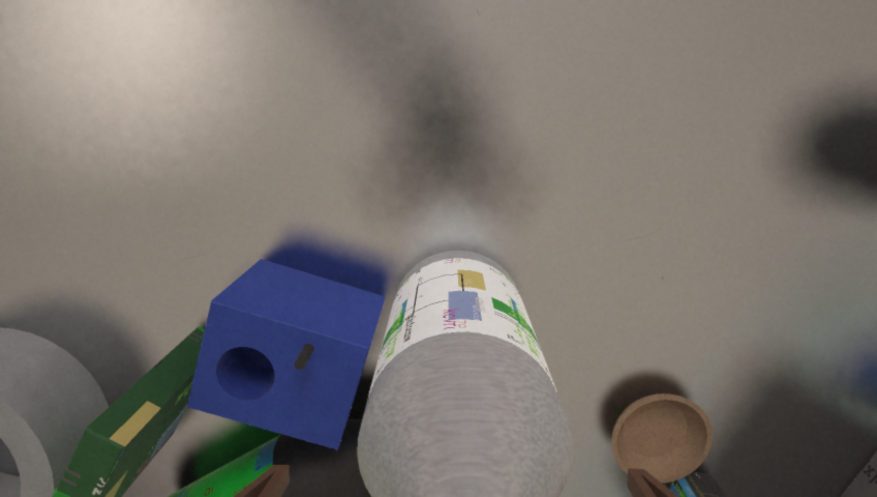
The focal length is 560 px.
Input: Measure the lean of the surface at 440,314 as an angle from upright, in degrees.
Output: 0
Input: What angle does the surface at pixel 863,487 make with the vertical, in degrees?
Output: 0
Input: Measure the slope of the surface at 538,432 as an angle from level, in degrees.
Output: 60
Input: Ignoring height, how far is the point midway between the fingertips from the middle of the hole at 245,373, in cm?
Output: 8.9
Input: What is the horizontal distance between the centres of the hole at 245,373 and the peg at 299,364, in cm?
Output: 3.0
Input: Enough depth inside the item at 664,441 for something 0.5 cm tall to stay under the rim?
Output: yes
